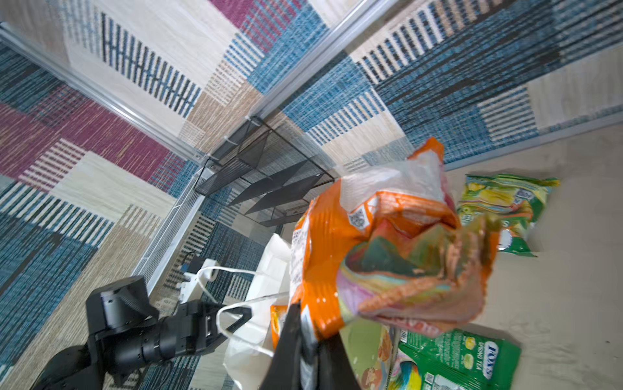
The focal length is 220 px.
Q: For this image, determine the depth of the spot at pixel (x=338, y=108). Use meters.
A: About 0.517 meters from the camera.
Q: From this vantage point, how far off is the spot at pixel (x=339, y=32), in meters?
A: The camera is 0.337 meters from the spot at pixel (x=339, y=32).
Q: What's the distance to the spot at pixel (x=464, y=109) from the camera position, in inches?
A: The camera is 17.3 inches from the spot at pixel (x=464, y=109).
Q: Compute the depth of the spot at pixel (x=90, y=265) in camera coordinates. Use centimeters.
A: Estimated at 58.4 centimeters.
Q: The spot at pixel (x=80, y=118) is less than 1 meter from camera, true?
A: Yes
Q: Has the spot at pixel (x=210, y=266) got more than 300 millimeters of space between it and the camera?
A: Yes
